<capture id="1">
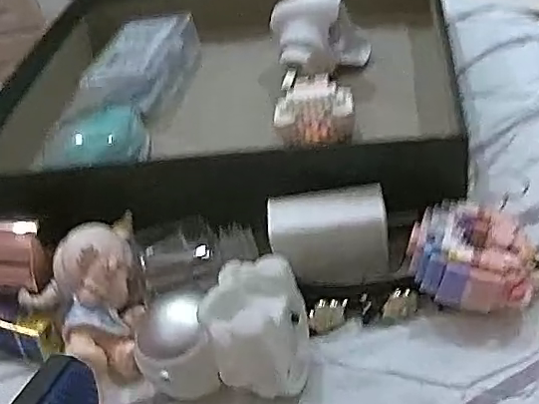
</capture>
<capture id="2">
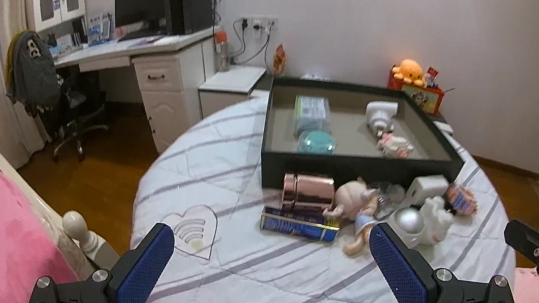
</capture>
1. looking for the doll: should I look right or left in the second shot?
right
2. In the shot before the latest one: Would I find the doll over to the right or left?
left
